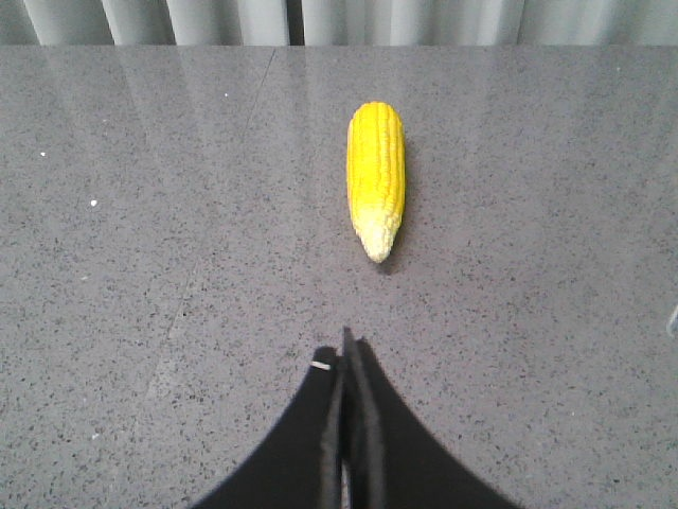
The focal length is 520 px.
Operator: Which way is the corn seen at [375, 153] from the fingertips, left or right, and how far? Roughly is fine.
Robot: 1 in to the right.
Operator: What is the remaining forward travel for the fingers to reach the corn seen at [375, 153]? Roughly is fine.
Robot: 13 in.
